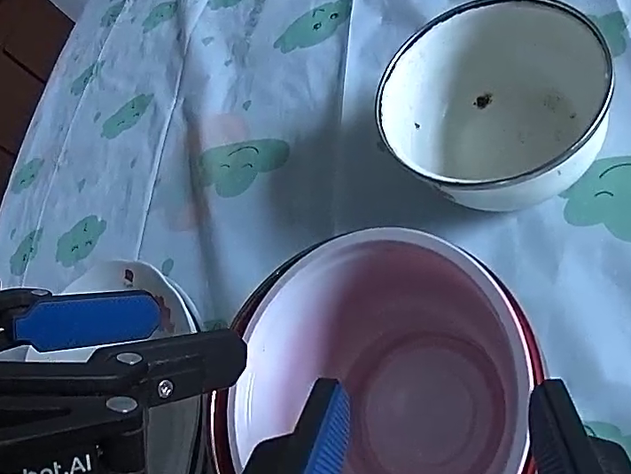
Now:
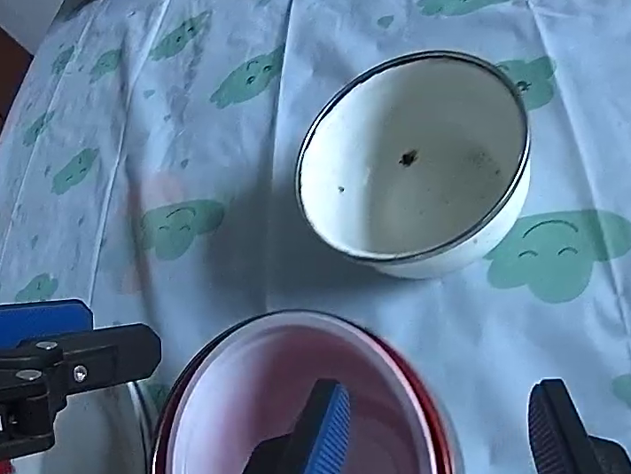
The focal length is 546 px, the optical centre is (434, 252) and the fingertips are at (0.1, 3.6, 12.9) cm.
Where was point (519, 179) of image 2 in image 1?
[603, 115]
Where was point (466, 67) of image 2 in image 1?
[547, 10]
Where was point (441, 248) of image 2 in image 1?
[525, 176]
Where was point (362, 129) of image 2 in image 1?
[441, 66]
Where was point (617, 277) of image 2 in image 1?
out of view
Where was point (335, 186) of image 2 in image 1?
[411, 122]
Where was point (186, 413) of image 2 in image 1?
[251, 344]
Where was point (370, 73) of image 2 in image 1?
[450, 13]
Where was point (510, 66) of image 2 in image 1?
[587, 14]
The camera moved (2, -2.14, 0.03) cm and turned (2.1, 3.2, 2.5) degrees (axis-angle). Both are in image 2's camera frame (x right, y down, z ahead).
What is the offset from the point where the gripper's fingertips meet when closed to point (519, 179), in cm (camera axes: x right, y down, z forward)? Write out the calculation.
In image 1: (603, 115)
Lens distortion: too large to triangulate
Depth: about 20.1 cm
Right of the camera = (x - centre x) * depth / focal length = (519 - 434) * 20.1 / 546 = 3.1 cm
Down from the camera = (y - centre y) * depth / focal length = (179 - 252) * 20.1 / 546 = -2.7 cm
From the fingertips = (right, down, depth) - fingertips = (3.1, -2.7, 20.1) - (0.1, 3.6, 12.9) = (3.0, -6.3, 7.2) cm
Would the fingertips close on that exact spot? no
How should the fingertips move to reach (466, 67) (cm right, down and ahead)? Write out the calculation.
In image 1: (547, 10)
Lens distortion: too large to triangulate
Depth: about 23.6 cm
Right of the camera: about 1.4 cm
Down from the camera: about -8.4 cm
From the fingertips = (right, down, depth) - fingertips = (1.4, -8.4, 23.6) - (0.1, 3.6, 12.9) = (1.3, -12.0, 10.7) cm
Would the fingertips close on that exact spot? no
